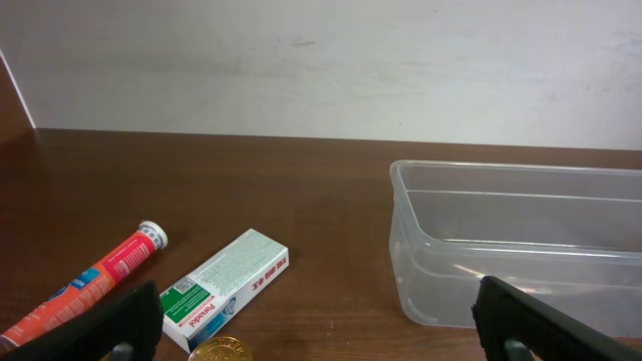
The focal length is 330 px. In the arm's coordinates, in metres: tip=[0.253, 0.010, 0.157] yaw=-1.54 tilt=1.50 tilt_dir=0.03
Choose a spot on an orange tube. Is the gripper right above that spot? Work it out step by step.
Orange tube: pixel (81, 294)
Going straight down, the gripper lands: below the image
Offset right in the image ~ -0.196 m
Offset up in the image ~ 0.121 m
Image right, in the arm's axes = (cos(yaw), sin(yaw)) = (cos(-1.54), sin(-1.54)) = (0.031, -1.000)
Image up, in the arm's axes = (-sin(yaw), cos(yaw)) = (1.000, 0.031)
Move = offset right * image right + offset up * image up = -0.196 * (0.031, -1.000) + 0.121 * (1.000, 0.031) = (0.115, 0.200) m
Target = tip + move = (0.253, 0.010) + (0.115, 0.200) = (0.368, 0.210) m
Distance to move = sqrt(0.115**2 + 0.200**2) = 0.231 m
Lined up (within 0.02 m)? 0.231 >= 0.02, so no
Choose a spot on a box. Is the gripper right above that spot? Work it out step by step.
Box: pixel (204, 300)
Going straight down, the gripper lands: below the image
Offset right in the image ~ -0.090 m
Offset up in the image ~ 0.116 m
Image right, in the arm's axes = (cos(yaw), sin(yaw)) = (cos(-1.54), sin(-1.54)) = (0.031, -1.000)
Image up, in the arm's axes = (-sin(yaw), cos(yaw)) = (1.000, 0.031)
Move = offset right * image right + offset up * image up = -0.090 * (0.031, -1.000) + 0.116 * (1.000, 0.031) = (0.113, 0.094) m
Target = tip + move = (0.253, 0.010) + (0.113, 0.094) = (0.366, 0.104) m
Distance to move = sqrt(0.113**2 + 0.094**2) = 0.147 m
Lined up (within 0.02 m)? 0.147 >= 0.02, so no
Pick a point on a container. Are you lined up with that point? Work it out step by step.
Container: pixel (534, 225)
Going straight down, the gripper lands: below the image
Offset right in the image ~ 0.246 m
Offset up in the image ~ 0.228 m
Image right, in the arm's axes = (cos(yaw), sin(yaw)) = (cos(-1.54), sin(-1.54)) = (0.031, -1.000)
Image up, in the arm's axes = (-sin(yaw), cos(yaw)) = (1.000, 0.031)
Move = offset right * image right + offset up * image up = 0.246 * (0.031, -1.000) + 0.228 * (1.000, 0.031) = (0.236, -0.239) m
Target = tip + move = (0.253, 0.010) + (0.236, -0.239) = (0.489, -0.229) m
Distance to move = sqrt(0.236**2 + (-0.239)**2) = 0.336 m
Lined up (within 0.02 m)? 0.336 >= 0.02, so no
